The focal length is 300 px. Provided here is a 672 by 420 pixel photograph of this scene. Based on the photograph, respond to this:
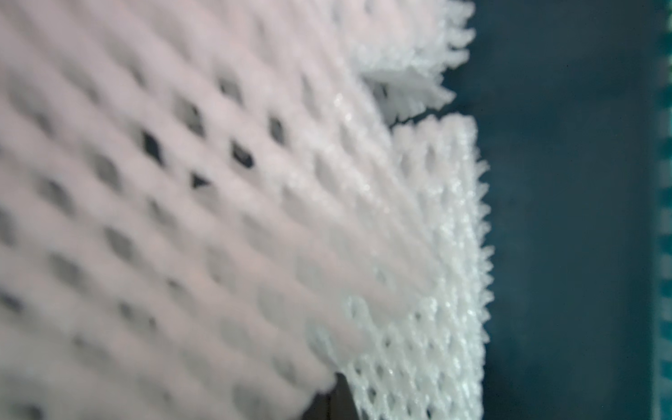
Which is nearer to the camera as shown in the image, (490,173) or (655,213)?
(655,213)

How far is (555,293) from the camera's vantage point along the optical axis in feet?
0.269

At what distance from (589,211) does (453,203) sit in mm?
31

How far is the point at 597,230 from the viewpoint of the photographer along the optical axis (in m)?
0.073

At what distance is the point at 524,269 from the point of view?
0.288 ft

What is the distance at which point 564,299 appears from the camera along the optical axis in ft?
0.264

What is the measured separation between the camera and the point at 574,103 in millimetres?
73

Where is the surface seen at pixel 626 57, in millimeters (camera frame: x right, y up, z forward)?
(59, 29, 64)

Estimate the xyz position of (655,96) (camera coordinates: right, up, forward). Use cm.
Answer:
(6.4, 2.1, 6.3)

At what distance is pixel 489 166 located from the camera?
90mm

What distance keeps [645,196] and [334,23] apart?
7.3 centimetres

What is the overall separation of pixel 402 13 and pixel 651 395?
94mm

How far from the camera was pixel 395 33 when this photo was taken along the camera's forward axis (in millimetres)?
62

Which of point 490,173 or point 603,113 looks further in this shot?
point 490,173

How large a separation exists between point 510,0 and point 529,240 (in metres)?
0.057

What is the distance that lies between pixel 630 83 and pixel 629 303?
45 millimetres

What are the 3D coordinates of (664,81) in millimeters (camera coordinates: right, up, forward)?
(64, 23, 62)

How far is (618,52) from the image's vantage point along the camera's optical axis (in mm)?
65

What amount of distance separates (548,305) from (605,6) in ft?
0.217

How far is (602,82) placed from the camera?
6.8cm
